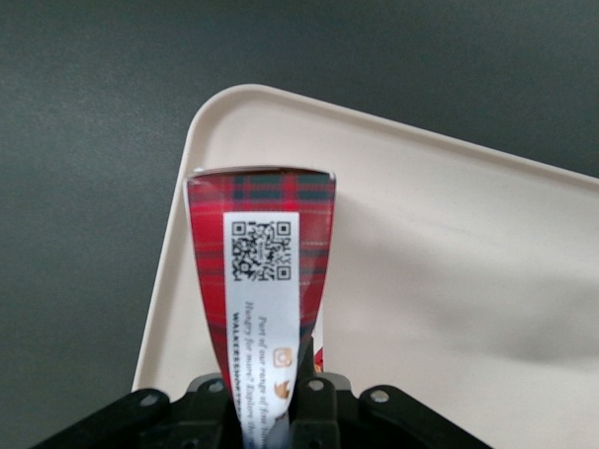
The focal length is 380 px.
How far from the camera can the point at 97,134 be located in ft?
0.676

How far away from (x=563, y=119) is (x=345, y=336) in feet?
0.598

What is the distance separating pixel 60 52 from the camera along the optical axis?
201mm

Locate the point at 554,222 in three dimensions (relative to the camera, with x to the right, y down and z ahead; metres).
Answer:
(0.154, -0.001, 0.230)

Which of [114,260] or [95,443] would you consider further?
[114,260]

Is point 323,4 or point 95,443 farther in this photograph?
point 323,4

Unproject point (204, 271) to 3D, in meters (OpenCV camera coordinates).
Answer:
(-0.025, 0.012, 0.100)

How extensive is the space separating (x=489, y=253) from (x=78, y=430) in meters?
0.218

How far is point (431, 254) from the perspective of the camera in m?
0.225

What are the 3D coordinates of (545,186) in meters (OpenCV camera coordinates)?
(0.147, -0.023, 0.228)

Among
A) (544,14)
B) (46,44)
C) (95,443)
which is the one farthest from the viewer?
(544,14)

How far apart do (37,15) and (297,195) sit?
7.79 inches

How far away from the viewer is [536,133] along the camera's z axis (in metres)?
0.226

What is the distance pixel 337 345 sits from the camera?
8.86 inches

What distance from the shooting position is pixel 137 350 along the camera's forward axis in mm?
217

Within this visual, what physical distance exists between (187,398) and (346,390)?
49mm

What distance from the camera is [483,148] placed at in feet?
0.721

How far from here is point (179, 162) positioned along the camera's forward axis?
0.691 feet

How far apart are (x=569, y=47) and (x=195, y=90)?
217 millimetres

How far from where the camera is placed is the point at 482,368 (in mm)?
233

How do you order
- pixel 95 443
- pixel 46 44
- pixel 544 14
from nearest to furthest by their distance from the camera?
1. pixel 95 443
2. pixel 46 44
3. pixel 544 14

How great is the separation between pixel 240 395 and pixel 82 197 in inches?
6.29

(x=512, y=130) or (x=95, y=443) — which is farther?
(x=512, y=130)
